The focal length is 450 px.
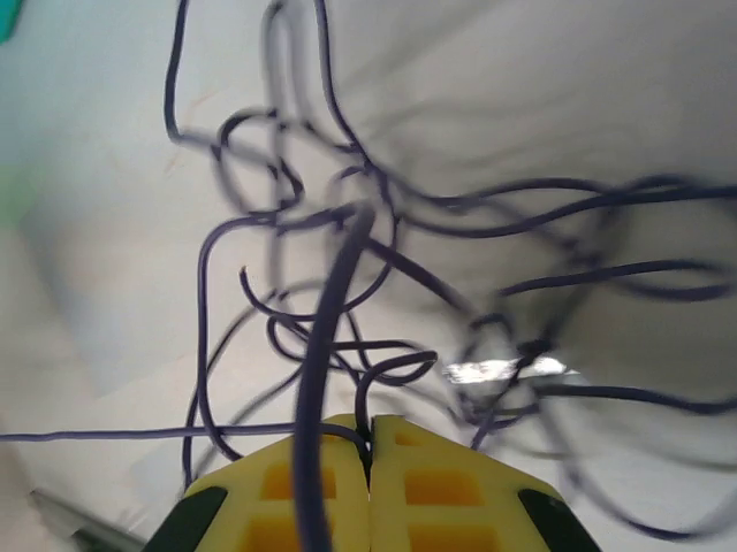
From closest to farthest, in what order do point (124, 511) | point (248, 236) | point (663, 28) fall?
point (663, 28) < point (248, 236) < point (124, 511)

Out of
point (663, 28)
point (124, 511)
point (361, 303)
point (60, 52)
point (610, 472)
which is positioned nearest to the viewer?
point (663, 28)

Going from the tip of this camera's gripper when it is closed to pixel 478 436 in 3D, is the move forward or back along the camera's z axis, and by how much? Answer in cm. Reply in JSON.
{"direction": "forward", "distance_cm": 2.5}

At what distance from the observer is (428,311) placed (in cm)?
11.6

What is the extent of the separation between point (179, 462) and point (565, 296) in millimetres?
244

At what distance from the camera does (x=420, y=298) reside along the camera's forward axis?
0.116 meters

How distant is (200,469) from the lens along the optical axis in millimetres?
242

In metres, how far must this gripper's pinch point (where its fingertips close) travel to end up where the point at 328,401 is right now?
0.061

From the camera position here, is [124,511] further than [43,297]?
Yes

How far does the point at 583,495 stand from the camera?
10.5 centimetres

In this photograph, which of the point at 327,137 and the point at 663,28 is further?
the point at 327,137

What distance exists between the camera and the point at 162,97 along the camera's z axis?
0.156m

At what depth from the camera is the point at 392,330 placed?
125 millimetres

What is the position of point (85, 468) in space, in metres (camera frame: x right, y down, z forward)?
(-0.251, 0.172, 0.401)

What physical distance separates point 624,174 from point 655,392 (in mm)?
44

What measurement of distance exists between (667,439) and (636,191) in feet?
0.166

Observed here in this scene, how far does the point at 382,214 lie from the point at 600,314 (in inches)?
2.15

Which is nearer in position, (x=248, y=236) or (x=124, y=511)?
(x=248, y=236)

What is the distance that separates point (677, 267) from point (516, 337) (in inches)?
1.39

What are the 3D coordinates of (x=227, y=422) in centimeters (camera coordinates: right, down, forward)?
(-6.3, 6.6, 20.4)

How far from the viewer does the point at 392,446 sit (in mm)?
75

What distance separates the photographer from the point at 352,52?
0.346 ft

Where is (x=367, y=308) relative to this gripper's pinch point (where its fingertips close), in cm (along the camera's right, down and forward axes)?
(-0.1, -2.4, 3.4)

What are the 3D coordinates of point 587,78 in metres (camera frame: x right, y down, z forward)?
(0.039, -0.035, 0.079)

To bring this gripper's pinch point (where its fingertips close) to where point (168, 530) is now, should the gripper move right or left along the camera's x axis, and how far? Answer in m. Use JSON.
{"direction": "left", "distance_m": 0.025}

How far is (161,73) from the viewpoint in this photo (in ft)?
0.498

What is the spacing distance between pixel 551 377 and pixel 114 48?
0.597 feet
